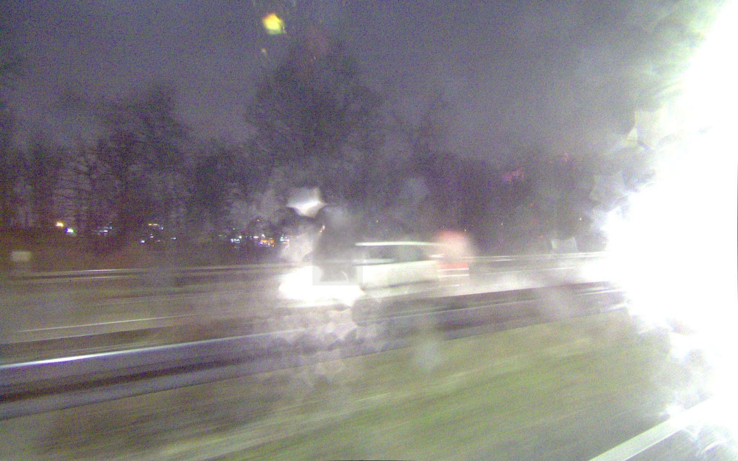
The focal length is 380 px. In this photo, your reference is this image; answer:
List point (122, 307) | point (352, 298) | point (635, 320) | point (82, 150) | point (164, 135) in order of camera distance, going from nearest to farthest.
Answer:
point (635, 320), point (352, 298), point (122, 307), point (164, 135), point (82, 150)

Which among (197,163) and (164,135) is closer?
(164,135)

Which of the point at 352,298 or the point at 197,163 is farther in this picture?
the point at 197,163

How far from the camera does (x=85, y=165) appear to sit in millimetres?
36726

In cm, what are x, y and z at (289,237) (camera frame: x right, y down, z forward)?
(-605, 28, 2775)

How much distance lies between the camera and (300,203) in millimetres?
25773

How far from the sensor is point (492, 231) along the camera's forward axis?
2508 centimetres

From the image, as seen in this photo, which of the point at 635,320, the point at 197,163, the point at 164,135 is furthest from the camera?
the point at 197,163

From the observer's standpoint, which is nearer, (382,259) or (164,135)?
(382,259)

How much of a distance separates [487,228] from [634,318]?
64.9 ft

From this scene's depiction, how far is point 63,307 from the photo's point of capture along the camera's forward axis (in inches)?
391

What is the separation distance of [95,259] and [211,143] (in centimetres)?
1372

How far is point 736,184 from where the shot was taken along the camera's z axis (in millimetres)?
10371

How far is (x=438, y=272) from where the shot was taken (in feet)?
29.9

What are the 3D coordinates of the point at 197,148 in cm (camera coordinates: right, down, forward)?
(-1219, -571, 2649)

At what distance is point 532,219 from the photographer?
23862mm

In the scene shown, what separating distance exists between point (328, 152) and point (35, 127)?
22625 mm

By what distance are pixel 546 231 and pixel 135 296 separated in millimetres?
21886

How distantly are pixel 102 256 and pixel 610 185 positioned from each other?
43.0 metres

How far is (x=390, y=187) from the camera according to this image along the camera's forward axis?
2717 cm

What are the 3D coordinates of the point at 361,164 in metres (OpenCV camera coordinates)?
(-0.86, -5.38, 30.94)

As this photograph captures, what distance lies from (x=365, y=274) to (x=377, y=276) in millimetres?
256

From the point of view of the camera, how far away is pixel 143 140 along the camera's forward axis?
27.0 meters
